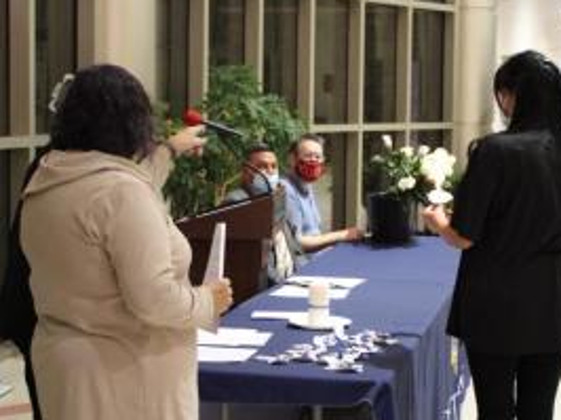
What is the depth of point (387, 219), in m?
6.359
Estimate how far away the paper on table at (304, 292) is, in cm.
491.0
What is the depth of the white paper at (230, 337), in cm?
400.6
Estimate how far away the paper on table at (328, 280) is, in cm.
517.6
